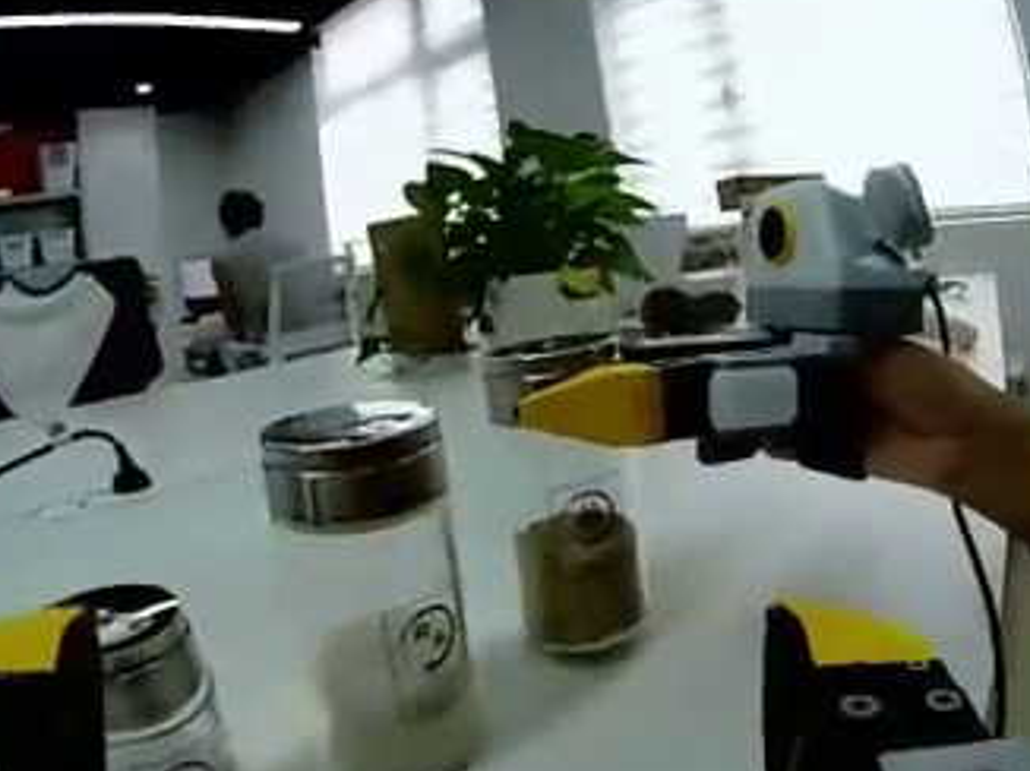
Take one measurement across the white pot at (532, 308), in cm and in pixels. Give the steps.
True size ≈ 17.9 cm
Edges: (490, 313), (609, 297)
Size in pixels = sqrt((609 - 490)^2 + (313 - 297)^2) = 120 px
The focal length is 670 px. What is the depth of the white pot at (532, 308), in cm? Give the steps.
Depth = focal length * true size / size in pixels = 670 * 17.9 / 120 = 99.9 cm
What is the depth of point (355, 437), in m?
0.176
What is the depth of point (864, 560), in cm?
26.7
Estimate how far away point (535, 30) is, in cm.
285.3
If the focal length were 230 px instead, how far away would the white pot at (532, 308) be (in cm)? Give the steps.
Depth = focal length * true size / size in pixels = 230 * 17.9 / 120 = 34.3 cm
